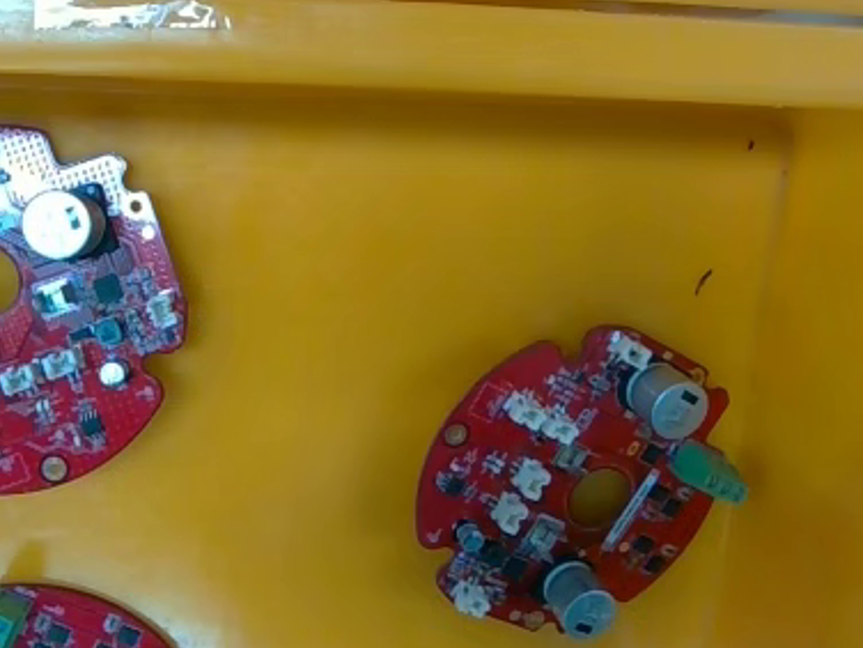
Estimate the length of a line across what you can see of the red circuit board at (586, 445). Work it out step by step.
Real span ≈ 9.1 cm
Endpoints: (500, 618), (642, 334)
Span in pixels = √((642 − 500)² + (618 − 334)²) = 318 px
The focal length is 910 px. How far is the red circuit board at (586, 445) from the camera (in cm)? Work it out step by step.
Distance from the camera = focal length × real span / span in pixels = 910 × 9.1 / 318 = 26.0 cm
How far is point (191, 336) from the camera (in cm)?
23.8
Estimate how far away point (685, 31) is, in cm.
16.5
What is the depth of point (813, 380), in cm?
23.0
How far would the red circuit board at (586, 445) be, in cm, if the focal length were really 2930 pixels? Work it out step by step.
Distance from the camera = focal length × real span / span in pixels = 2930 × 9.1 / 318 = 83.8 cm
